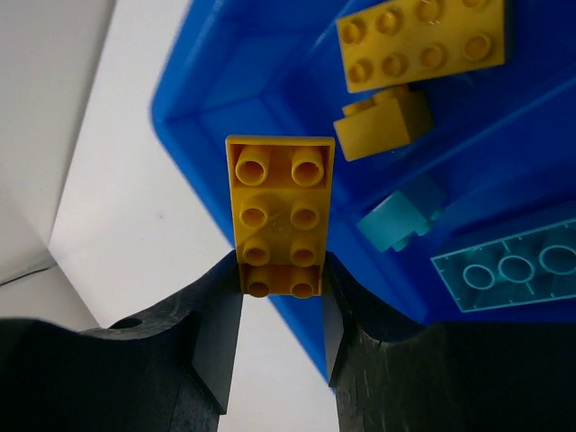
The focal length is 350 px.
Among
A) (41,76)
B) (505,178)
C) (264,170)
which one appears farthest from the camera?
(41,76)

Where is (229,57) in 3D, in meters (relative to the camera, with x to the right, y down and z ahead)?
(-0.027, -0.064, 0.144)

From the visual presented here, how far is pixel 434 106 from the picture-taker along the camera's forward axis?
6.36 inches

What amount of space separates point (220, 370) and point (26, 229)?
68.8 cm

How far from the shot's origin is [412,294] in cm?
20.8

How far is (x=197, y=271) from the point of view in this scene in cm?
38.7

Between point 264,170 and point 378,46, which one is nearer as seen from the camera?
point 264,170

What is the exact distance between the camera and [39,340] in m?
0.035

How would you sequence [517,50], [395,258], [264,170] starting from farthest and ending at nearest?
[395,258] → [517,50] → [264,170]

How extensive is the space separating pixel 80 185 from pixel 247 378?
35.0cm

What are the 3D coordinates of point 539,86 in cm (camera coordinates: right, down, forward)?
(9.4, -4.9, 13.5)

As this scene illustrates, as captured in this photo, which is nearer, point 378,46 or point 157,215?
point 378,46

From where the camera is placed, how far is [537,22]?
12.8cm

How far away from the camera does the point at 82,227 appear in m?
0.572

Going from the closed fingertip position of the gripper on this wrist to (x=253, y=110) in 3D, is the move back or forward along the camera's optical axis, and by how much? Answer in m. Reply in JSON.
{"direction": "forward", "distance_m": 0.047}

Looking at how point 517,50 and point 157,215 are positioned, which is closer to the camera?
point 517,50

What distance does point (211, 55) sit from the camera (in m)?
0.136

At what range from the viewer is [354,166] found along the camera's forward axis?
0.654 ft

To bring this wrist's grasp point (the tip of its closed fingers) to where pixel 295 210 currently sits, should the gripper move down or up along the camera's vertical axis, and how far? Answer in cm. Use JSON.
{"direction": "up", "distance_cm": 2.0}

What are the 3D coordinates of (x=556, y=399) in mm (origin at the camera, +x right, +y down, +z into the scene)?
(22, 16, 30)

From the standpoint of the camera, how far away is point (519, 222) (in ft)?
0.495

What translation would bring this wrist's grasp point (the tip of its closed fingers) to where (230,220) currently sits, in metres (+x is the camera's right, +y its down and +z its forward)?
(-0.024, -0.016, 0.013)

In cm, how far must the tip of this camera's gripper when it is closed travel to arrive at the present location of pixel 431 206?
7.3

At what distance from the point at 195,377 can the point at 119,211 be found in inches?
16.82

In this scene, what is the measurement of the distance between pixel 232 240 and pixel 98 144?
1.069 ft

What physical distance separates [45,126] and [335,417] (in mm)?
425

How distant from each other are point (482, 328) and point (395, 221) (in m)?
0.131
